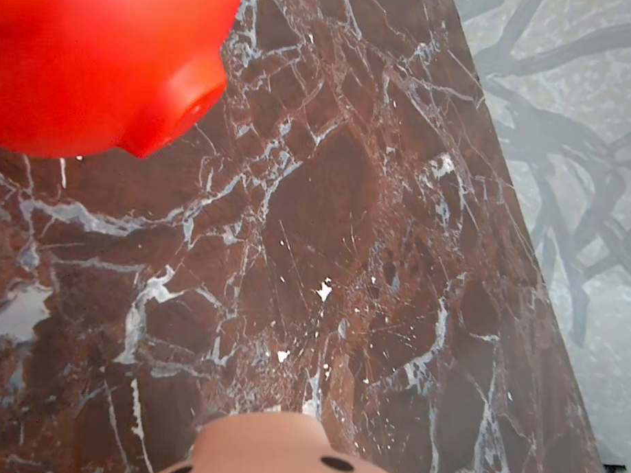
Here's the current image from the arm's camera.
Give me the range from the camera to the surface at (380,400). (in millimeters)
about 274 mm

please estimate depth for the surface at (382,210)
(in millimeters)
about 334 mm

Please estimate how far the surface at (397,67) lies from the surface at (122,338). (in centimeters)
about 33.8 cm

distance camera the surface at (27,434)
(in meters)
about 0.130 m

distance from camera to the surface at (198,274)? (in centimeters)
about 19.6 cm

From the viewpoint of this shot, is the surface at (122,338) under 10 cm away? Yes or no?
no

